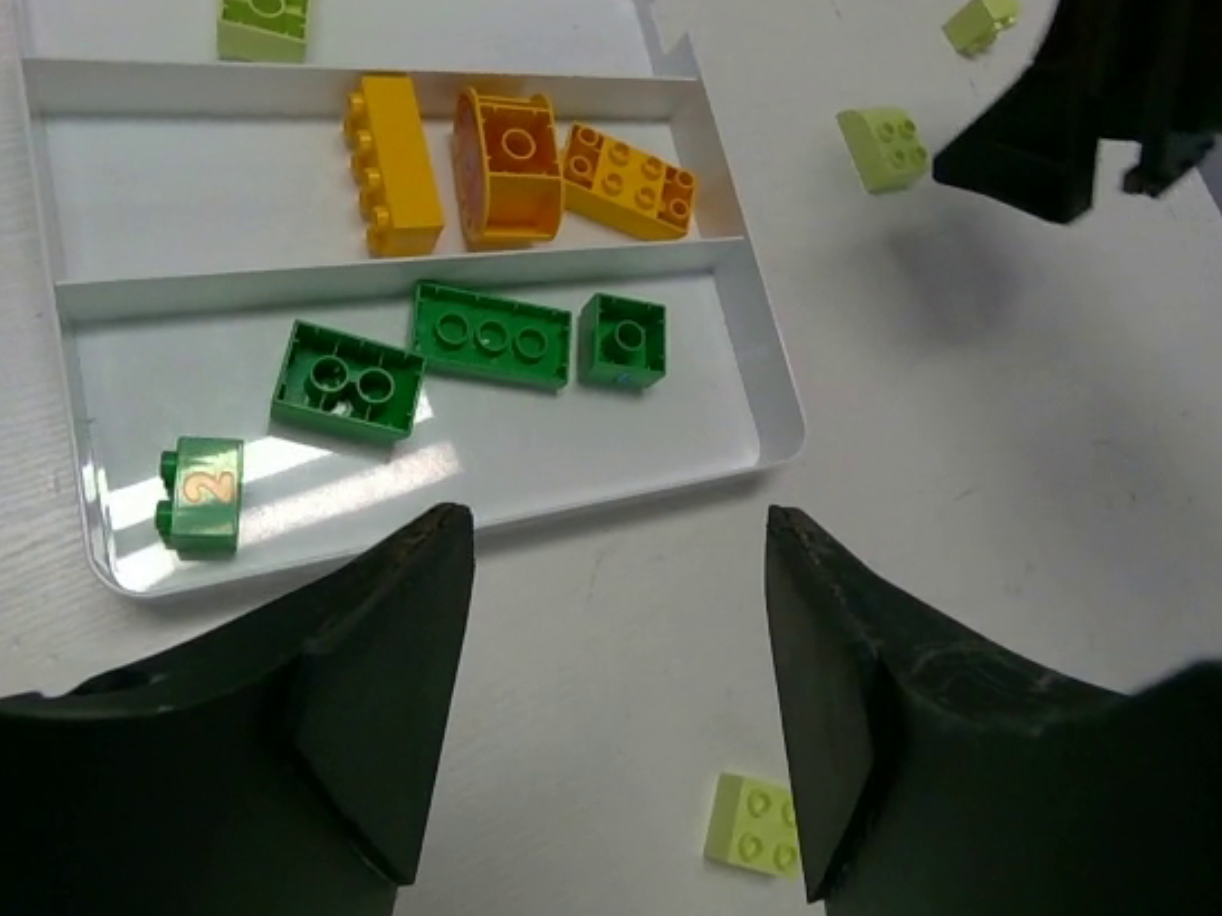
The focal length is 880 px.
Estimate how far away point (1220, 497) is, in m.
0.53
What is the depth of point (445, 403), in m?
0.34
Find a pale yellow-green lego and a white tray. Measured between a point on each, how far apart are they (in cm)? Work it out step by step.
Pale yellow-green lego: pixel (756, 825), depth ≈ 33.4 cm
White tray: pixel (188, 173), depth ≈ 32.5 cm
Gap in the image plane ≈ 32.7 cm
Depth gap = 33.4 - 32.5 = 0.9 cm
Distance = √(gap in the image plane² + depth gap²) = √(32.7² + 0.9²) = 32.7 cm
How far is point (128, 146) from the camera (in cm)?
31.9
